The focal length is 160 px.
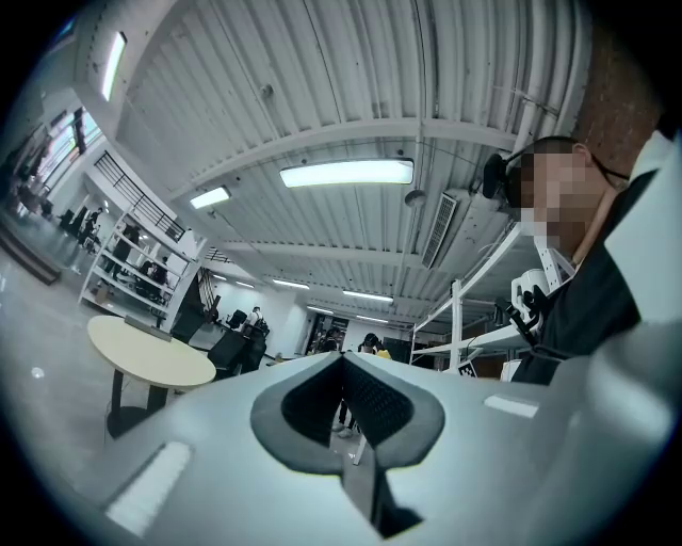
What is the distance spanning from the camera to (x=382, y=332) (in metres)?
5.660

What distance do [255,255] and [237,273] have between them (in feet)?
6.251

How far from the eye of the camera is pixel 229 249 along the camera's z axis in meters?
3.884

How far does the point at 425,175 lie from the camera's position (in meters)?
1.387

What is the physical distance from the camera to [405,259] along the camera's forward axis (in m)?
2.604

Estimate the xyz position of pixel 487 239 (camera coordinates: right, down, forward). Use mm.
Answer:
(1631, -362, 1406)

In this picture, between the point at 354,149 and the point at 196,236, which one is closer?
the point at 354,149

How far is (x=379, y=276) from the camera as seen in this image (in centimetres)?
357.9

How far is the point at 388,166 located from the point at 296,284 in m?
3.839

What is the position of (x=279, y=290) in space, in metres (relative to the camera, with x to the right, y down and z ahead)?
(-2.308, 0.709, 5.840)

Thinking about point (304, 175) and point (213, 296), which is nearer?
point (304, 175)

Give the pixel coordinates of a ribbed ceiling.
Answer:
[351, 95]

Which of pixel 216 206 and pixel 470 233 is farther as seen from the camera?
pixel 216 206

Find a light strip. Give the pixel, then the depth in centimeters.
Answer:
[346,172], 122.9 centimeters

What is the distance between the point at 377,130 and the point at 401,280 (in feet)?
9.803

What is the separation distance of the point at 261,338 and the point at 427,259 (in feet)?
8.258

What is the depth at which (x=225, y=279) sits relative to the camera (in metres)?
6.132

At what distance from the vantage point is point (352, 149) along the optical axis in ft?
4.467

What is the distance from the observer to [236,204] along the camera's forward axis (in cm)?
254.8
